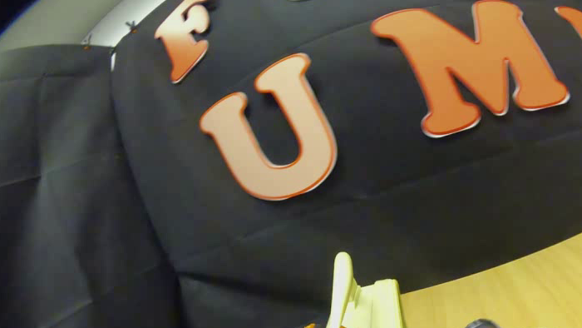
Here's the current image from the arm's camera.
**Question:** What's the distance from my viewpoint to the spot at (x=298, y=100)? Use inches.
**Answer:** 19.4

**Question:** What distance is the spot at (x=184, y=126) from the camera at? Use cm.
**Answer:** 59.7

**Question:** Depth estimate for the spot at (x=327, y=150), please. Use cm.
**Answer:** 49.1

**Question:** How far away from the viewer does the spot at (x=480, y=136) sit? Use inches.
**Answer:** 15.7

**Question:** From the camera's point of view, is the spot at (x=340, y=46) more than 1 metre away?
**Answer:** No

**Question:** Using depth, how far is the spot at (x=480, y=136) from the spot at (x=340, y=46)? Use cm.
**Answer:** 31.9

